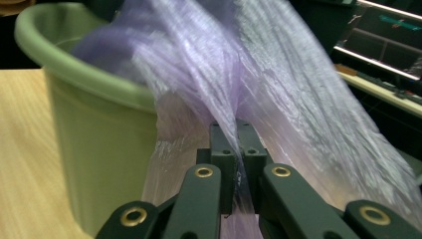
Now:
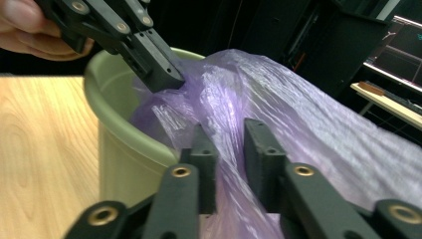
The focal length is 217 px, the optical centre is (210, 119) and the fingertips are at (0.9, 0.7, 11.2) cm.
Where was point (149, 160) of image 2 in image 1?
[104, 101]
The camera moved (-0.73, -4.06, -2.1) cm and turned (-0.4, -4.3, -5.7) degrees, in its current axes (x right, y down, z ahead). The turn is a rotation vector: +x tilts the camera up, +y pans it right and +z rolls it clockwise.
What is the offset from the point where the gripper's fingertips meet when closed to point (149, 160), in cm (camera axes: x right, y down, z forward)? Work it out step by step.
In image 1: (104, 101)
Lens distortion: small
Without the rotation = (104, 101) rotated by (0.4, 4.3, 5.7) degrees = (126, 91)
Shift in y = 91 - 160 = -69 px
Pixels from centre = 91 - 119 = -28 px
Depth = (focal length * move down - pixels from centre * move ahead) / shift = (217 * (-4.06) - (-28) * (-2.1)) / (-69) = (-881.02 - 58.8) / (-69) = -939.82 / (-69) = 13.6 cm
Right of the camera = (x - centre x) * depth / focal length = (149 - 210) * 13.6 / 217 = -3.8 cm
Down from the camera = (y - centre y) * depth / focal length = (160 - 119) * 13.6 / 217 = 2.6 cm
From the fingertips = (right, down, depth) - fingertips = (-3.8, 2.6, 13.6) - (0.9, 0.7, 11.2) = (-4.7, 1.9, 2.4) cm
Would the fingertips close on that exact spot? no
